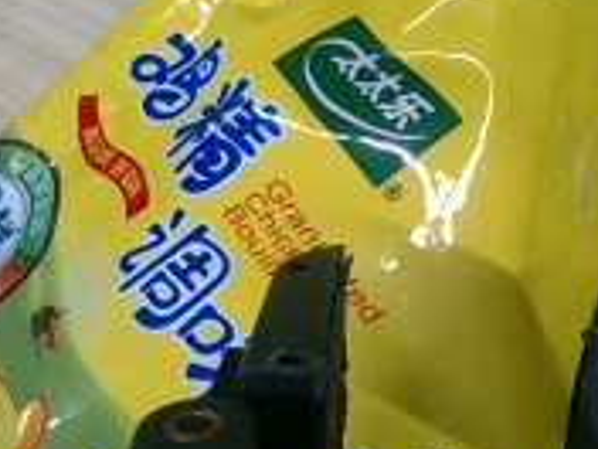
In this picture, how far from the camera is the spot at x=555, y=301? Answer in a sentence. Along the camera's viewing axis, the spot at x=555, y=301 is 8.5cm out.
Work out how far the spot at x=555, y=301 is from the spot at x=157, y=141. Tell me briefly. The spot at x=555, y=301 and the spot at x=157, y=141 are 8.3cm apart.
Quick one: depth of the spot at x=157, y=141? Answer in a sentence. In this image, the depth of the spot at x=157, y=141 is roughly 14.1cm.
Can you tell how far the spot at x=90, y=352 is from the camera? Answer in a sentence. From where the picture was taken, the spot at x=90, y=352 is about 12.9cm away.
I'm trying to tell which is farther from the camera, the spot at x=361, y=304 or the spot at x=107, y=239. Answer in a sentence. In this photo, of the spot at x=361, y=304 and the spot at x=107, y=239, the more distant one is the spot at x=107, y=239.
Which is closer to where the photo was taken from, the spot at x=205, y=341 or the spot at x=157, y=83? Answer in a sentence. In the depth comparison of the spot at x=205, y=341 and the spot at x=157, y=83, the closer one is the spot at x=205, y=341.
